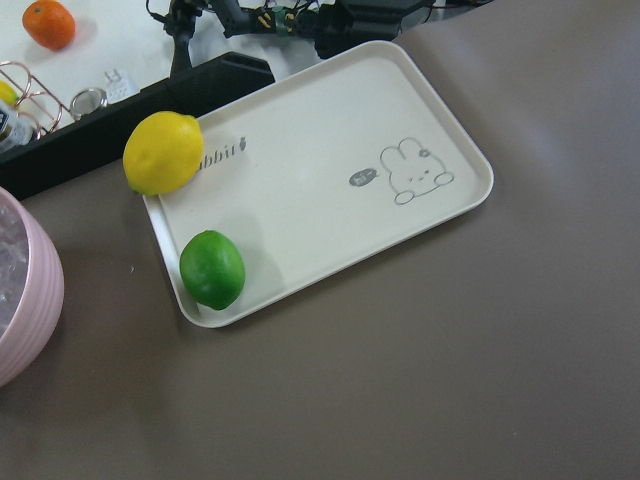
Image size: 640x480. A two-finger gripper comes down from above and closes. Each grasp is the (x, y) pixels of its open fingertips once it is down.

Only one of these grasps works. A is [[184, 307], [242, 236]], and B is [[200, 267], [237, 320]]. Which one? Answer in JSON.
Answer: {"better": "A", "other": "finger_hits_object"}

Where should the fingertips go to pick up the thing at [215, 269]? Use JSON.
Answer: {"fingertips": [[180, 293], [254, 252]]}

